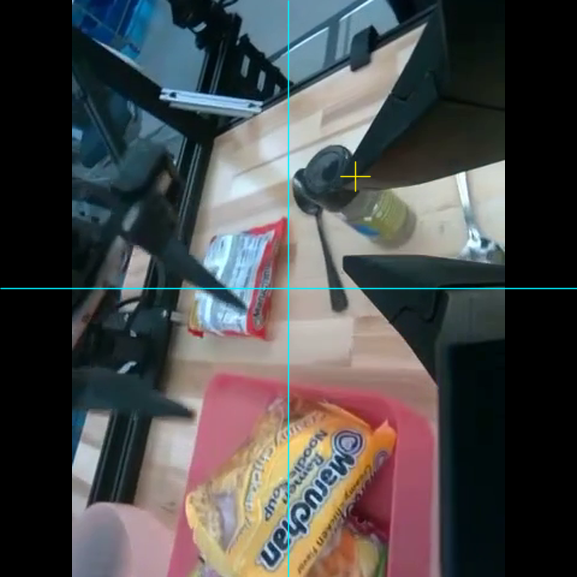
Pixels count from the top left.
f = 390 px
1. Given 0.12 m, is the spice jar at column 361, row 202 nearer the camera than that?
No.
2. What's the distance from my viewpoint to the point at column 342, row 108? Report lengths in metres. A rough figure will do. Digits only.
0.44
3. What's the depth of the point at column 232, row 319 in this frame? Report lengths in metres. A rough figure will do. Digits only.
0.41
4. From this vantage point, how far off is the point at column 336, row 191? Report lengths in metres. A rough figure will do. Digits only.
0.27
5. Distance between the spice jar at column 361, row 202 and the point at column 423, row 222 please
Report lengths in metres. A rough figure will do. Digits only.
0.08
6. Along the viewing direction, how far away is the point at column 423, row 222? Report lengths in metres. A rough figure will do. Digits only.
0.33
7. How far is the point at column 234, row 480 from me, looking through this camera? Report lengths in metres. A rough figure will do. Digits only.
0.29
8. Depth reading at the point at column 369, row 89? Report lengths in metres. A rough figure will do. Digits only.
0.42
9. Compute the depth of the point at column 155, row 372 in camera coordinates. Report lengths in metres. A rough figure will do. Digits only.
0.51
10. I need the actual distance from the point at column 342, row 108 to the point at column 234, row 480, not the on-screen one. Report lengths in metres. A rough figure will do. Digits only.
0.39
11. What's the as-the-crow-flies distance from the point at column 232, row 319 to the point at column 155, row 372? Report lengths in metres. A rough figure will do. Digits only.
0.16
